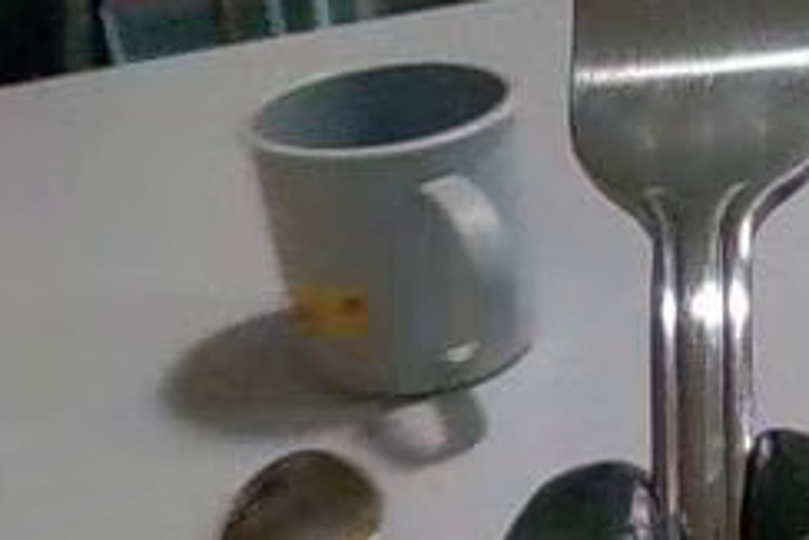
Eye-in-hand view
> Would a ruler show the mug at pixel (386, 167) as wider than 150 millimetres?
no
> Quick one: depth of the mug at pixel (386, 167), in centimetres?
35.0 centimetres
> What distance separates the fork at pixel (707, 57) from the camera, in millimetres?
125 millimetres
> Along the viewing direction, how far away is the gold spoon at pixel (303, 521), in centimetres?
33.2 centimetres
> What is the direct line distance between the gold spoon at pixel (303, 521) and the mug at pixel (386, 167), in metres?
0.094 metres
